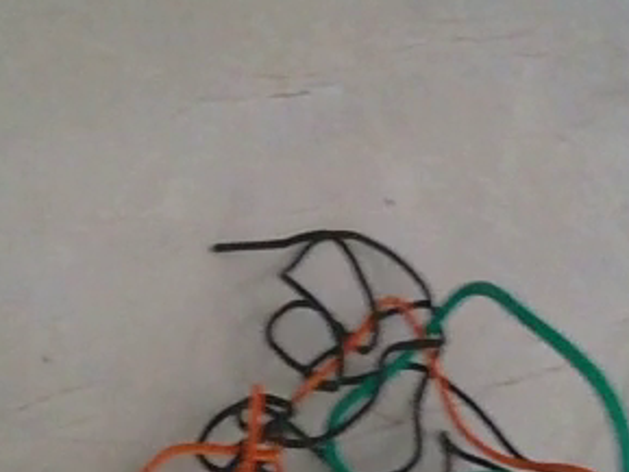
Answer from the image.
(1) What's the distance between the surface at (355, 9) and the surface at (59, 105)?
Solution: 7.7 centimeters
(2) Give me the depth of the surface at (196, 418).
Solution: 17.9 centimeters
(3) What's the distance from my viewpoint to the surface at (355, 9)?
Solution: 21.1 centimeters
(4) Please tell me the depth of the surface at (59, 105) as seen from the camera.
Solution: 17.7 centimeters
